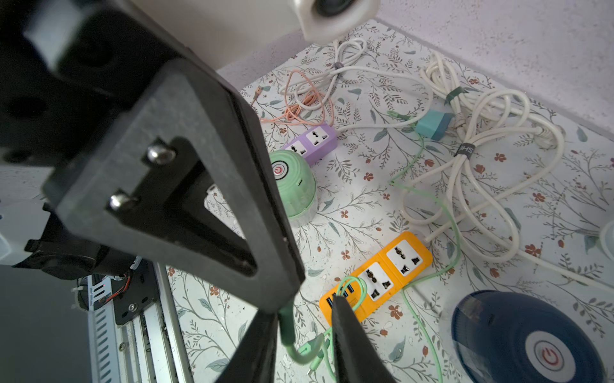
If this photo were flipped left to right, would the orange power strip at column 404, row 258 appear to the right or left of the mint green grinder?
left
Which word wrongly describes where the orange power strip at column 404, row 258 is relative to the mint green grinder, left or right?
left
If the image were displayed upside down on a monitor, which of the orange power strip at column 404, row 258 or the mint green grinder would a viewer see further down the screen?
the mint green grinder
